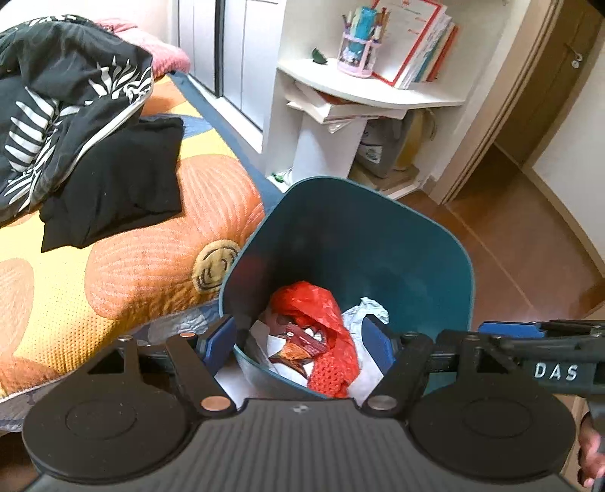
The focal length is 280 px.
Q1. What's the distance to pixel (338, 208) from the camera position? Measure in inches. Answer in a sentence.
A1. Along the camera's viewing axis, pixel (338, 208) is 13.5 in out.

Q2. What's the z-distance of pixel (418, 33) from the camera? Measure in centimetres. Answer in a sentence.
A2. The depth of pixel (418, 33) is 50.0 cm.

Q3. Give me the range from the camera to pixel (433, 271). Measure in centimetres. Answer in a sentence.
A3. Pixel (433, 271) lies at roughly 32.9 cm from the camera.

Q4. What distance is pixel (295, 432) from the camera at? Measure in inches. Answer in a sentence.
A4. The distance from the camera to pixel (295, 432) is 2.0 in.

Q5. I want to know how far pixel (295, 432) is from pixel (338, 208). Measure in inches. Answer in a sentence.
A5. The real-world distance between pixel (295, 432) and pixel (338, 208) is approximately 12.2 in.

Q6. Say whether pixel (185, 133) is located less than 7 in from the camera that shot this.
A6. No.

